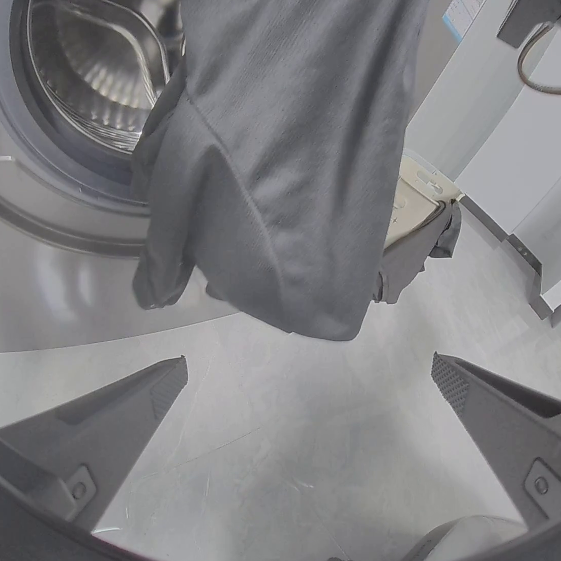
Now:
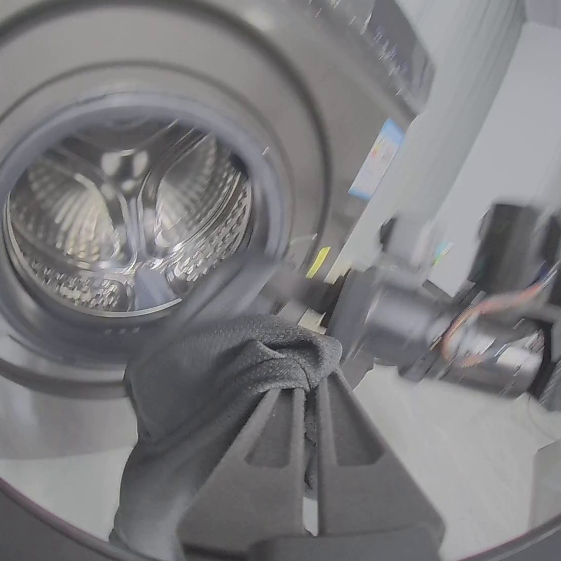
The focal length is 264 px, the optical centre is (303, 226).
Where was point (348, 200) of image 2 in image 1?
[439, 32]
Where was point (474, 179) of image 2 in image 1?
[535, 101]
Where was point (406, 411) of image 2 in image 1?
[450, 324]
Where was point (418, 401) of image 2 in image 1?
[461, 317]
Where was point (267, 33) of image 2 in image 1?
out of view
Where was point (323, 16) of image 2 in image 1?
out of view
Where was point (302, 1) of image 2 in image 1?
out of view
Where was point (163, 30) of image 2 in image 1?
out of view
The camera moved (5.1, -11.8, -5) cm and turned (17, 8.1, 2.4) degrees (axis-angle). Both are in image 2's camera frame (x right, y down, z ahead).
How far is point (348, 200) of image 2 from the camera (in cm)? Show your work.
Same point in image 1: (439, 32)
Lens distortion: too large to triangulate
Depth ≈ 38.6 cm
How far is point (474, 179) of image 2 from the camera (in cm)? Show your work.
Same point in image 1: (535, 101)
Lens distortion: too large to triangulate
Depth ≈ 214.7 cm
